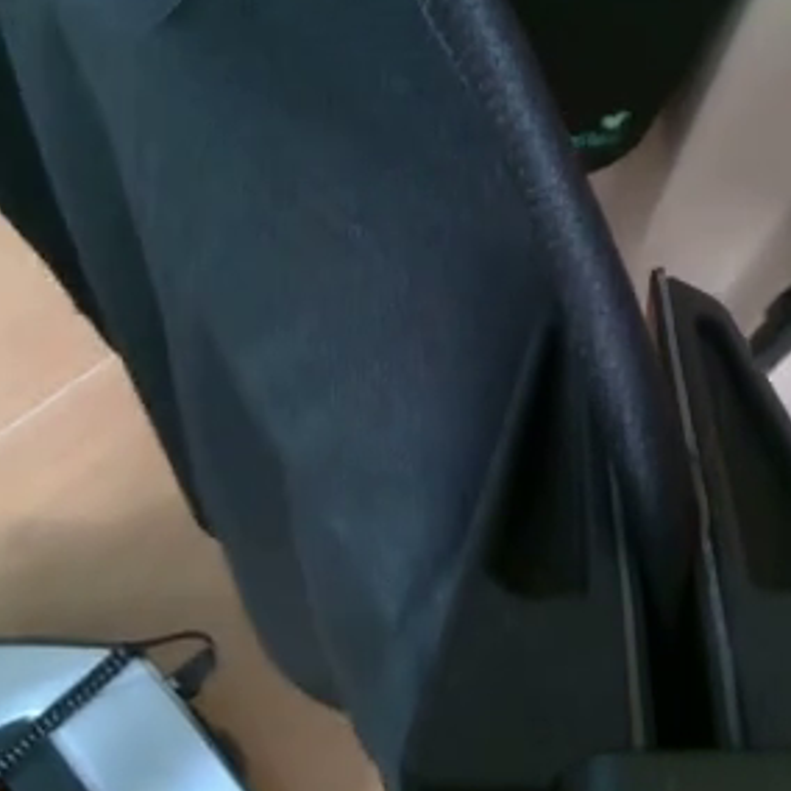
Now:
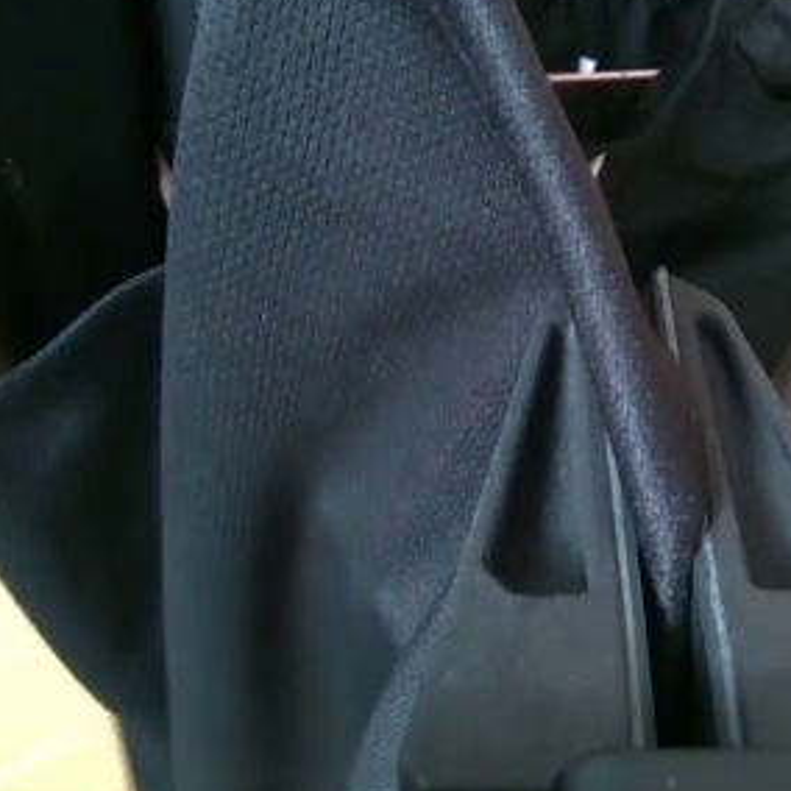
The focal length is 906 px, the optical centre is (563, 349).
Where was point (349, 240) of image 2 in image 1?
[510, 212]
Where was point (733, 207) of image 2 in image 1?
out of view
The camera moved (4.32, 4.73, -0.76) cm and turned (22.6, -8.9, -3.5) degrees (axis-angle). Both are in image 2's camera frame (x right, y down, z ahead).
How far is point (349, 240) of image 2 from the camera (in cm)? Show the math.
In image 1: (510, 212)
Lens distortion: small
Corrected for the turn = (510, 212) rotated by (-22.6, 8.9, 3.5) degrees = (651, 577)
Shift in y = 577 - 240 = 337 px
Pixels from centre = 577 - 349 = 228 px
Depth = (focal length · move down - pixels from centre · move ahead) / shift = (906 · 4.73 - 228 · (-0.76)) / 337 = (4285.38 - (-173.28)) / 337 = 4458.66 / 337 = 13.2 cm
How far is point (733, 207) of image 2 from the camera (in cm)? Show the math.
In image 1: out of view, so can't triangulate
Depth ≈ 57.3 cm
